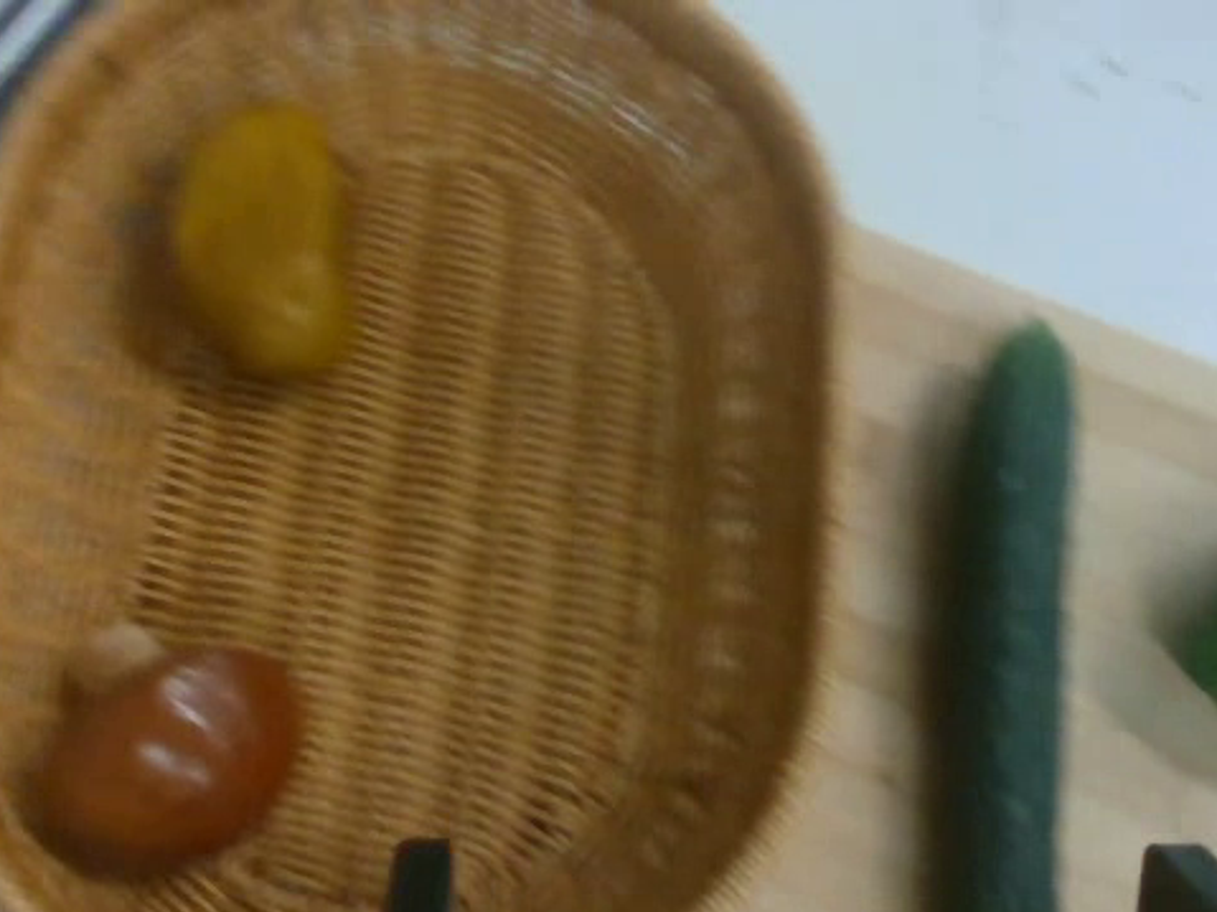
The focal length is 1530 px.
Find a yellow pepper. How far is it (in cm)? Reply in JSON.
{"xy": [257, 227], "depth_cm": 48.7}
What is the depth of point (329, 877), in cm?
47.0
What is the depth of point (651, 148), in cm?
53.3
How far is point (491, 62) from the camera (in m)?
0.540
